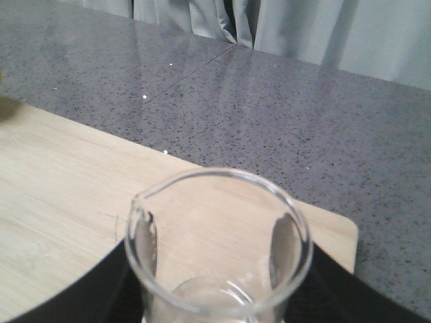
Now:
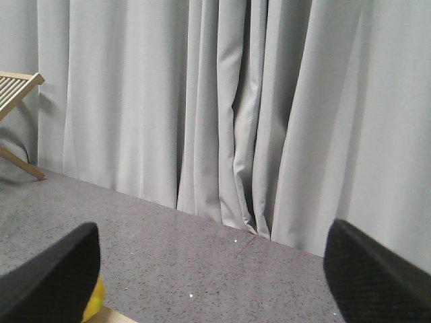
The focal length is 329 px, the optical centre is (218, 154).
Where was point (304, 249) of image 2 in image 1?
[295, 57]
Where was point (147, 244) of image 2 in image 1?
[90, 48]
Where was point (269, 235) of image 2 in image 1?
[251, 43]
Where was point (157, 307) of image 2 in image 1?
[97, 107]
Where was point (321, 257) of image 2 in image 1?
[316, 64]
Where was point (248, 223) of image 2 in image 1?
[225, 28]
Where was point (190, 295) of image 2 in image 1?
[144, 97]
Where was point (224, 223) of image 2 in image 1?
[195, 32]
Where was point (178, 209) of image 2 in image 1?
[135, 18]
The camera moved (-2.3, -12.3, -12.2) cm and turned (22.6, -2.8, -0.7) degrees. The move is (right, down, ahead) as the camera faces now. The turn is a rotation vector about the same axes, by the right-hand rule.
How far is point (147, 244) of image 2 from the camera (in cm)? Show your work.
Same point in image 1: (90, 48)
Lens distortion: small
Corrected for the turn = (90, 48) rotated by (-22.6, 2.8, 0.7) degrees = (114, 181)
Disparity in y = 181 - 244 = -63 px
Pixels from centre = 181 - 154 = 27 px
Depth = (focal length · move down - pixels from centre · move ahead) / disparity = (329 · (-12.3) - 27 · (-12.2)) / (-63) = (-4046.7 - (-329.4)) / (-63) = -3717.3 / (-63) = 59.0 cm
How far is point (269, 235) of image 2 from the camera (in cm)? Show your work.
Same point in image 1: (251, 43)
Lens distortion: small
Corrected for the turn = (251, 43) rotated by (-22.6, 2.8, 0.7) degrees = (266, 177)
Disparity in y = 177 - 235 = -58 px
Pixels from centre = 177 - 154 = 23 px
Depth = (focal length · move down - pixels from centre · move ahead) / disparity = (329 · (-12.3) - 23 · (-12.2)) / (-58) = (-4046.7 - (-280.6)) / (-58) = -3766.1 / (-58) = 64.9 cm
